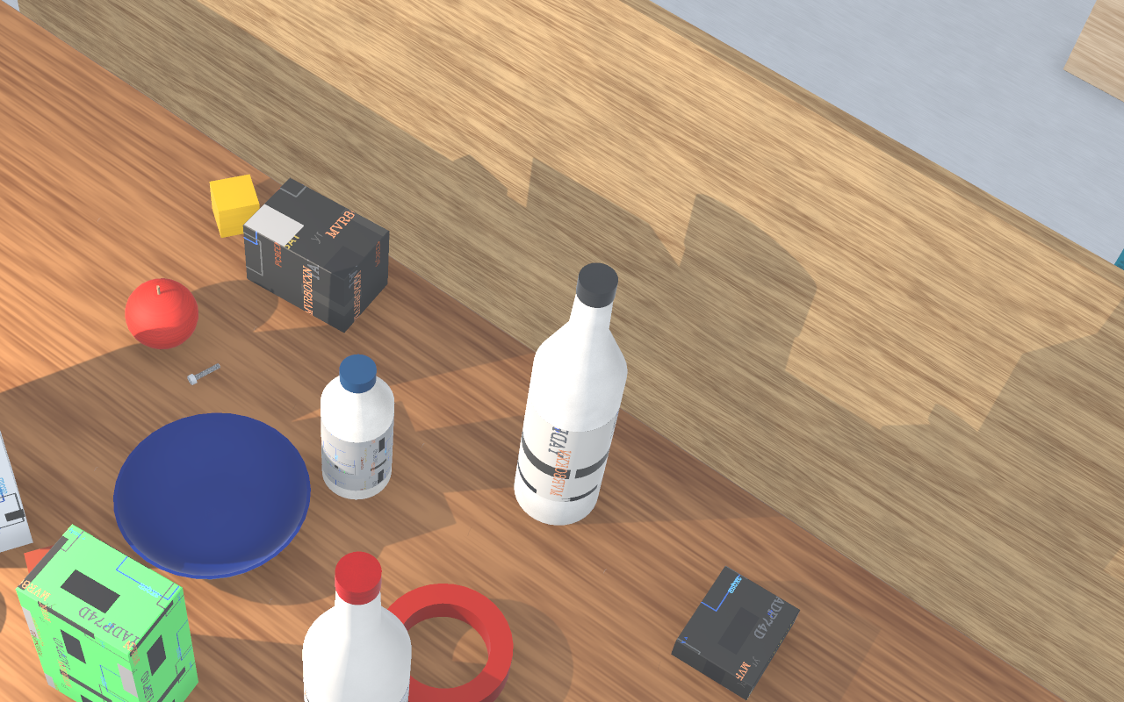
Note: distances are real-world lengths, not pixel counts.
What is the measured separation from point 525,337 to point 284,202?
0.543 meters

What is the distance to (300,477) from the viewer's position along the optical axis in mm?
1398

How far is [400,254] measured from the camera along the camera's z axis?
2053 millimetres

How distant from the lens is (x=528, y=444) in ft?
4.488

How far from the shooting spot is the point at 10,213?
157.5 centimetres

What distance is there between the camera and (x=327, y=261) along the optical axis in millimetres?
1479

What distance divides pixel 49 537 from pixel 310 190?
1.296 ft

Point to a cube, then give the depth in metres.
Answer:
(233, 204), 1.561 metres

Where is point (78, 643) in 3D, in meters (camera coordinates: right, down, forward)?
(-0.351, 0.213, 1.185)

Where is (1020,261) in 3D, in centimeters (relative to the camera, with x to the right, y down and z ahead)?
(40.3, -7.9, 143.2)

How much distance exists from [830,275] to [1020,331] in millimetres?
198

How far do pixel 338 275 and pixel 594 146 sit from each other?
13.79 inches

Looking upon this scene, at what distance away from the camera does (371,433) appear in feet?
4.428

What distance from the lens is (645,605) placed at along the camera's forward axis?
1.398 meters

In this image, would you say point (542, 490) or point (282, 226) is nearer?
point (542, 490)

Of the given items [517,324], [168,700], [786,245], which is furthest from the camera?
[517,324]

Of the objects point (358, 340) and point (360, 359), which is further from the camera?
point (358, 340)

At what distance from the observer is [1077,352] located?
146.0cm
